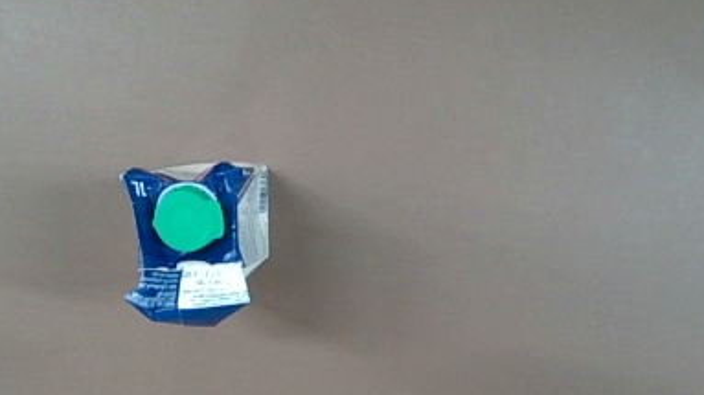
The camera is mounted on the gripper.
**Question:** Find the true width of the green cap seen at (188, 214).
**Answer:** Roughly 3.3 cm

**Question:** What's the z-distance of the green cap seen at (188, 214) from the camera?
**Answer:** Roughly 34.9 cm

